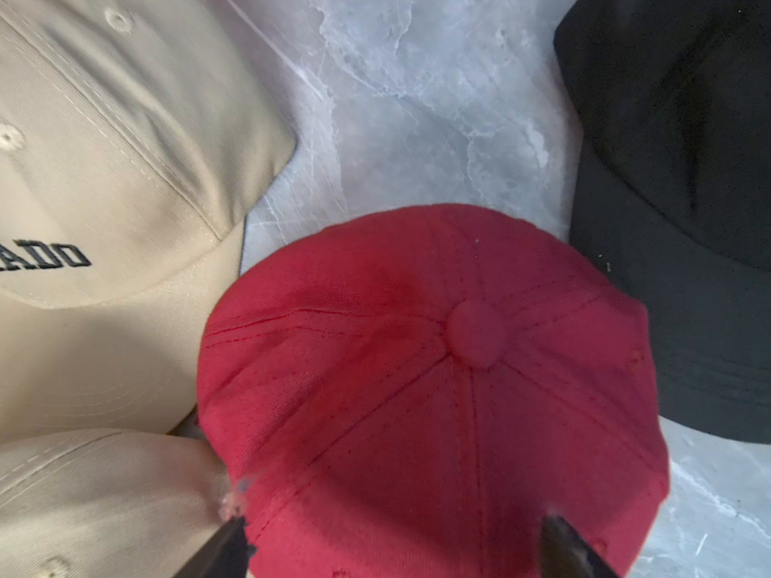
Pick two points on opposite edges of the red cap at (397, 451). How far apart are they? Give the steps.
Physical span ~ 13.4 cm
Edge pixels: (233, 477), (657, 412)
Span in the image = sqrt((657 - 233)**2 + (477 - 412)**2) = 429 px
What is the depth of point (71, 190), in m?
0.162
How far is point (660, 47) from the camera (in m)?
0.159
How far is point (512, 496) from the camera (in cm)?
9.8
